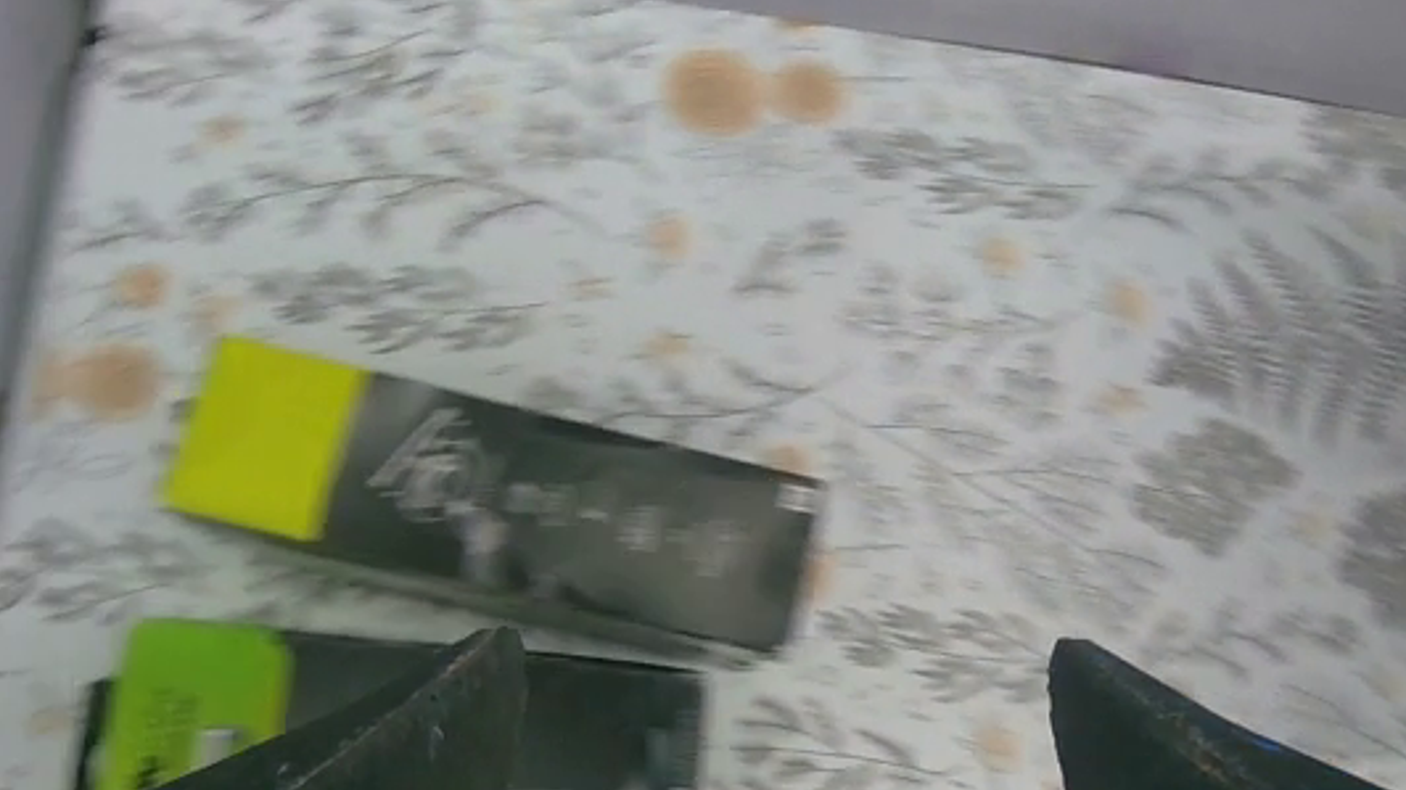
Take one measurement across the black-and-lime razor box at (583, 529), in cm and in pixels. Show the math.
Physical span ≈ 17.6 cm
Edges: (186, 431), (799, 583)
Span in the image = √((799 − 186)² + (583 − 431)²) = 632 px
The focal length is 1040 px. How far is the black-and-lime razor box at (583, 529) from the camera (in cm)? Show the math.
Distance from the camera = focal length × physical span ÷ span in the image = 1040 × 17.6 ÷ 632 = 29.0 cm
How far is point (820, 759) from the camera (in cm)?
39.3
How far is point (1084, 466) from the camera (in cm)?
42.5
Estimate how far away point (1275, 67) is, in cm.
45.8
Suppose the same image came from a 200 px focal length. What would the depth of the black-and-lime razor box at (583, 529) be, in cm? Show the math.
Distance from the camera = focal length × physical span ÷ span in the image = 200 × 17.6 ÷ 632 = 5.6 cm
